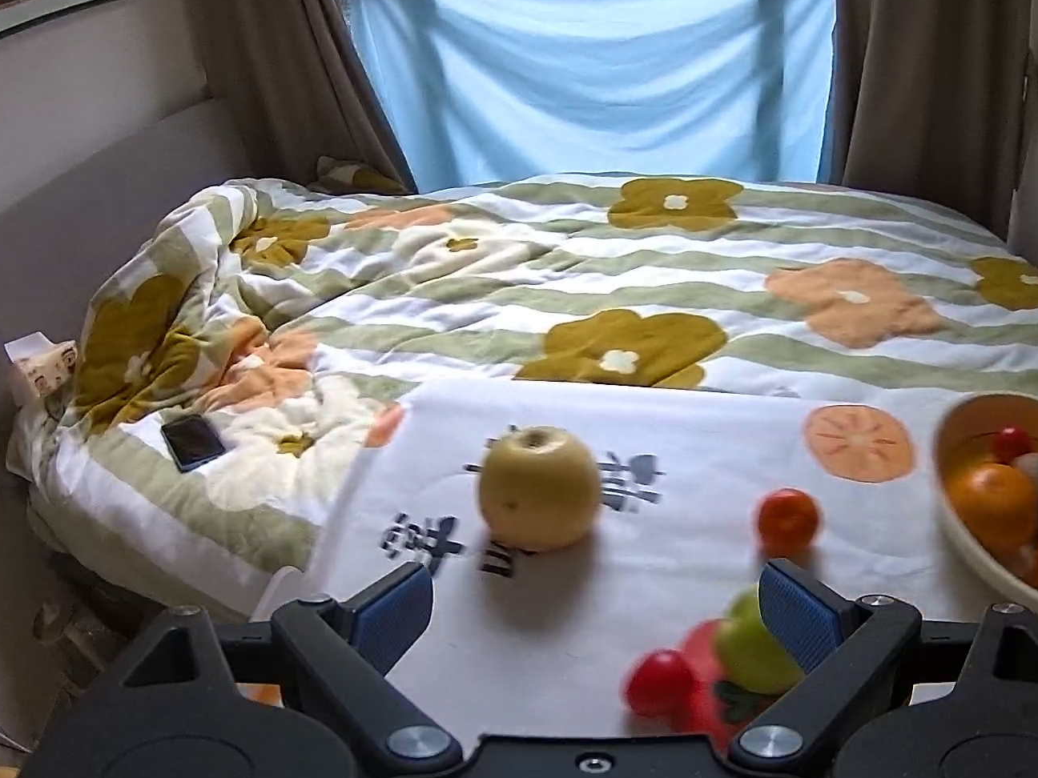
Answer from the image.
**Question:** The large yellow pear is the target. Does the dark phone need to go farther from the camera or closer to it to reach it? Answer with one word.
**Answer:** Closer

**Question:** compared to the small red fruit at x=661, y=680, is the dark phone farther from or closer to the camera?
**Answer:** Farther

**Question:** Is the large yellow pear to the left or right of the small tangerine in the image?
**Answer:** Left

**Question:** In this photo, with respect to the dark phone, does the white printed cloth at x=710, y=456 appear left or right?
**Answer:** Right

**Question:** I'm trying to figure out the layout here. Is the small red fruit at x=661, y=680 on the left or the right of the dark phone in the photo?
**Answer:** Right

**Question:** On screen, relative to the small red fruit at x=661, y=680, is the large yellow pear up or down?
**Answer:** Up

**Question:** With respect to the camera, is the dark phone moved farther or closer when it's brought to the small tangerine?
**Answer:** Closer

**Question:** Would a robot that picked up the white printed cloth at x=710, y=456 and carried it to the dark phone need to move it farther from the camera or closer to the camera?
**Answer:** Farther

